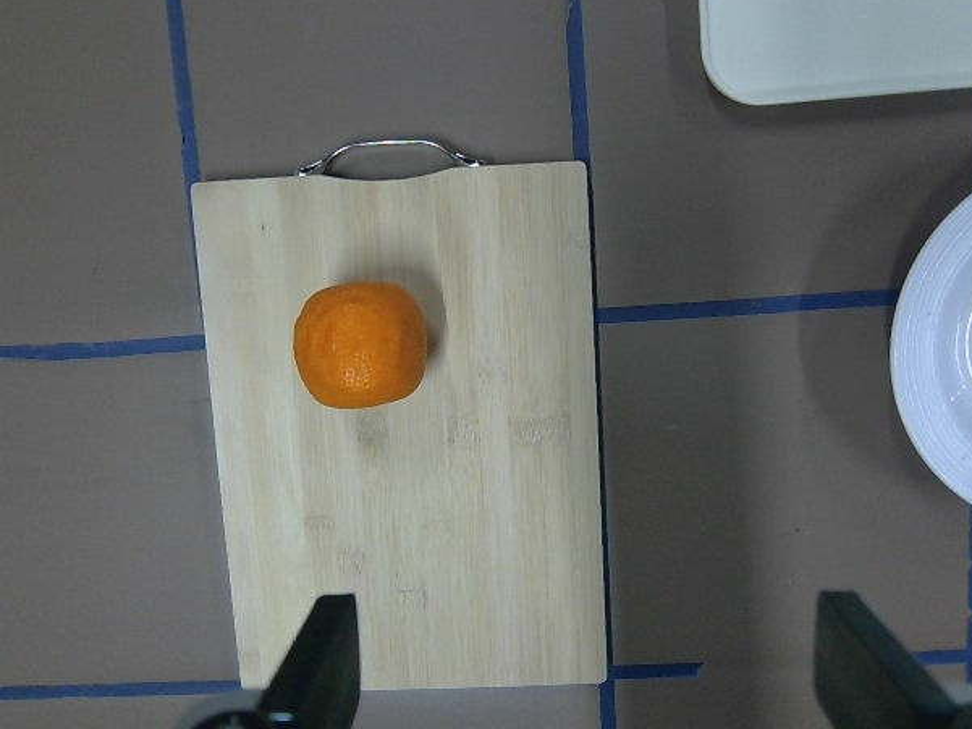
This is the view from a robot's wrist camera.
To be in line with the orange at pixel x=361, y=332, the fingertips should slide 99 mm to the left.
To point right at the white round plate at pixel x=964, y=312, I need to shift 249 mm to the right and 43 mm up.
The horizontal offset in the image from the tool tip to the bamboo cutting board at pixel x=443, y=503 is 64 mm to the left.
The remaining forward travel before the fingers are even with the white round plate at pixel x=964, y=312 is 294 mm.
Moving straight along its axis, the tool tip reaches the level of the bamboo cutting board at pixel x=443, y=503 after 303 mm.
For the fingertips to be even with the orange at pixel x=361, y=332, the arm must advance 239 mm.
